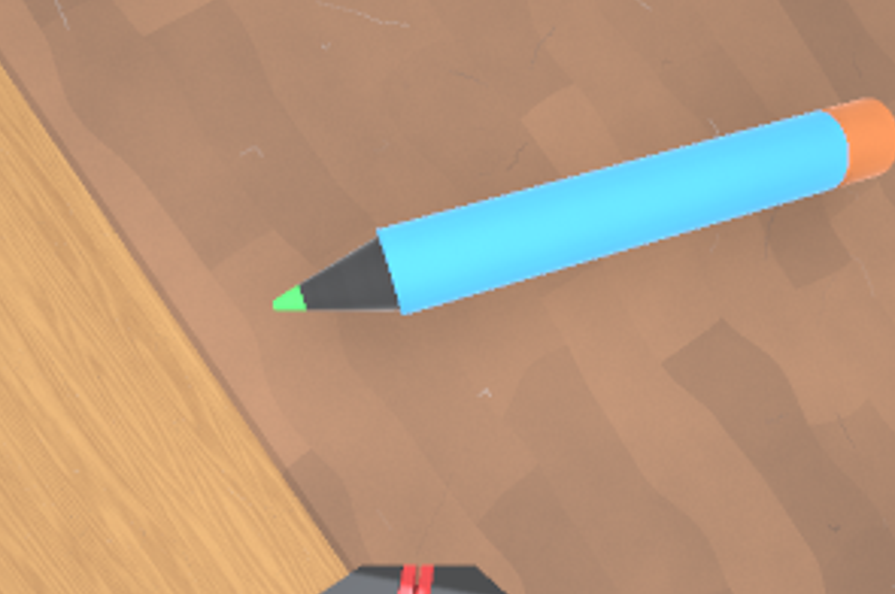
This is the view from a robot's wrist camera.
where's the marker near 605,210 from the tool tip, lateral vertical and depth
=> 35 mm right, then 51 mm up, then 52 mm forward
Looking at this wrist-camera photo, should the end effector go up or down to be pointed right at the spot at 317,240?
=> up
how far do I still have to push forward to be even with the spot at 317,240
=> approximately 58 mm
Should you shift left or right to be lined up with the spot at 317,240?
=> left
